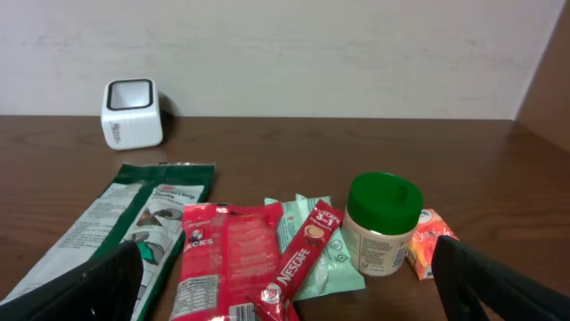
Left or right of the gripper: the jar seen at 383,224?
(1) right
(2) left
1
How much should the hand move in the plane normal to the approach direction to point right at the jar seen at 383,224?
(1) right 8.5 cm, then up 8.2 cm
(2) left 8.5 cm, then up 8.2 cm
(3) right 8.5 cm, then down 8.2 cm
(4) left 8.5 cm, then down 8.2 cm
3
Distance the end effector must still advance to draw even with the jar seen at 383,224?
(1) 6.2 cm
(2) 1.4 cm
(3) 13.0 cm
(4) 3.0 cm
3
